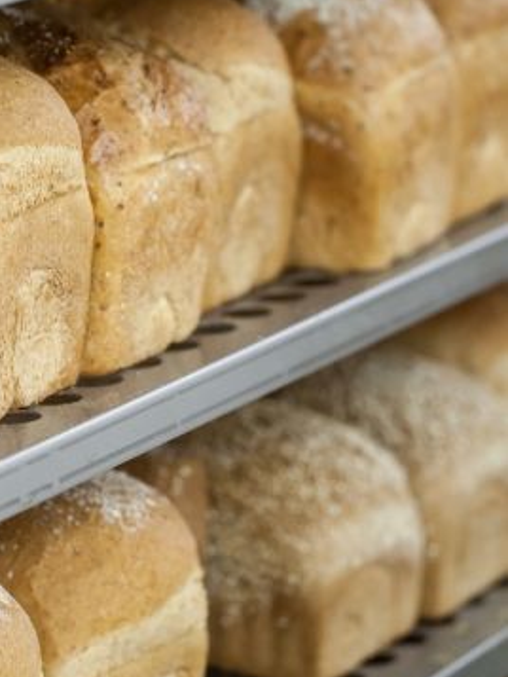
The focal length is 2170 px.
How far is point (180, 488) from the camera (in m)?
2.65
